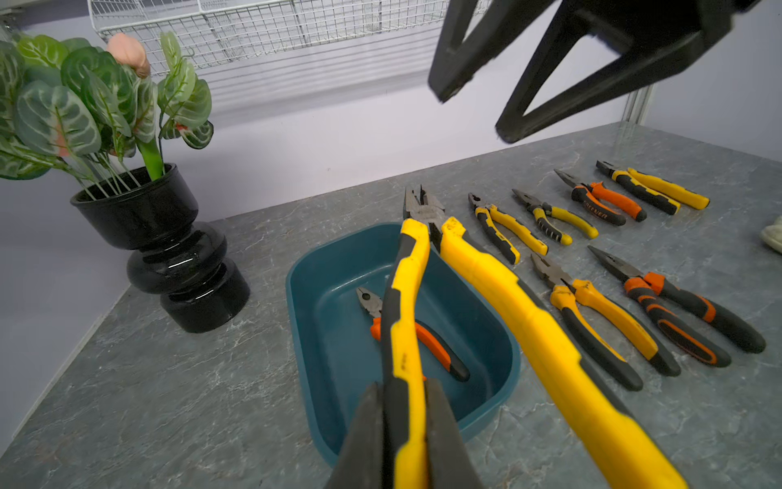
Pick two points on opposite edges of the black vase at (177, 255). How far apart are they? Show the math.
Actual size ≈ 17.6 cm
Edges: (128, 191), (227, 321)
Size in the image = √((227 - 128)² + (321 - 191)²) = 163 px
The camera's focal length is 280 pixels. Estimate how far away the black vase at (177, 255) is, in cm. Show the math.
Distance = focal length · actual size / size in the image = 280 · 17.6 / 163 = 30.2 cm
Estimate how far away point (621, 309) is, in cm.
27.6
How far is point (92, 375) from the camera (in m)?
0.333
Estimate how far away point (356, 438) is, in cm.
6.7
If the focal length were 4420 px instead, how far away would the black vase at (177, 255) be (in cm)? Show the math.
Distance = focal length · actual size / size in the image = 4420 · 17.6 / 163 = 477.3 cm
